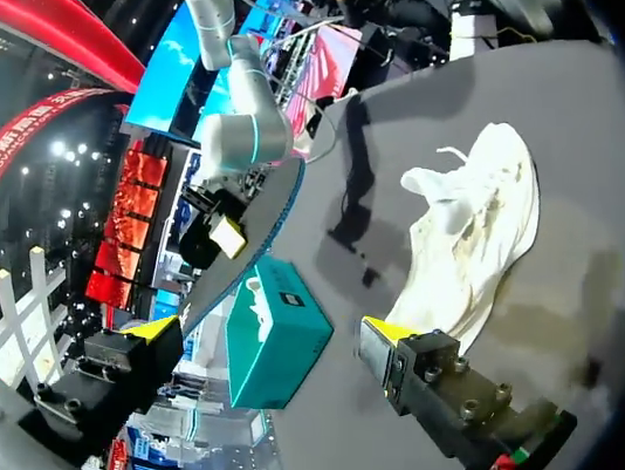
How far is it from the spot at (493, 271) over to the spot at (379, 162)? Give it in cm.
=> 38.9 centimeters
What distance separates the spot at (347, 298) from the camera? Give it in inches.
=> 19.7 inches
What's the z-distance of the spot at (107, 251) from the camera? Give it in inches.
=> 168.1 inches
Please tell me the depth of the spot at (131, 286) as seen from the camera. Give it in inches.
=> 182.5 inches
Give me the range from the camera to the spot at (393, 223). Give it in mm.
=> 442 millimeters
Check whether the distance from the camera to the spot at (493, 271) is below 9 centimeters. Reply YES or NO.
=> NO
